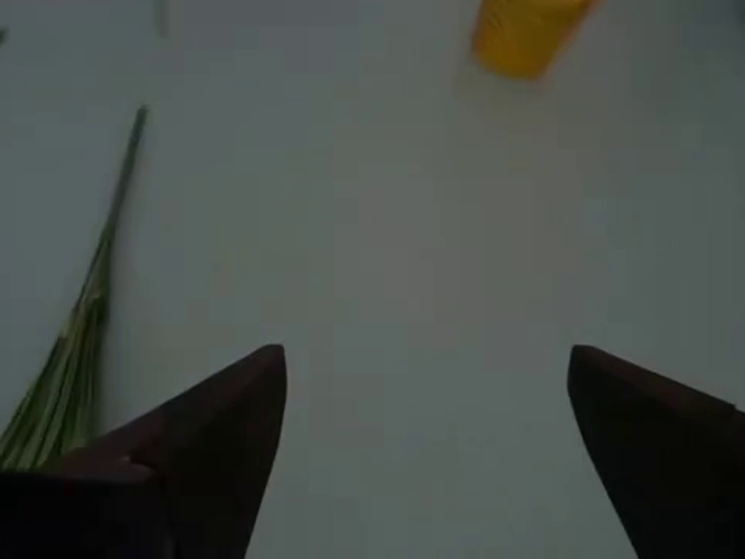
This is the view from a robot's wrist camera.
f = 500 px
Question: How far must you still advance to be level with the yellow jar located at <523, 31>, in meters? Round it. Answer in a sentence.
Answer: Measured along the approach axis, the fingertips are short of the yellow jar located at <523, 31> by 0.27 meters.

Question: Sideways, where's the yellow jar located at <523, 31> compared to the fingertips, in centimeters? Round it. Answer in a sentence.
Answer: The lateral shift required before the jaws line up with the yellow jar located at <523, 31> is 8 centimeters to the right.

